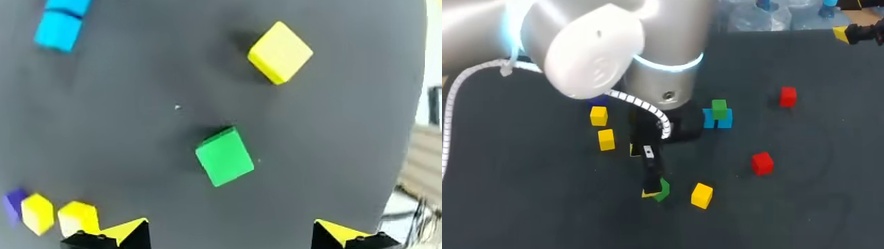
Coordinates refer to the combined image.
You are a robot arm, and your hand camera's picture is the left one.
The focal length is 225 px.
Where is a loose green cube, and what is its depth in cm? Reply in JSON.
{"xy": [225, 155], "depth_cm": 14.7}
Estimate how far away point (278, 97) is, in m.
0.17
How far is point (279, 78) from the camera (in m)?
0.14
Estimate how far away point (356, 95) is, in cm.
16.8
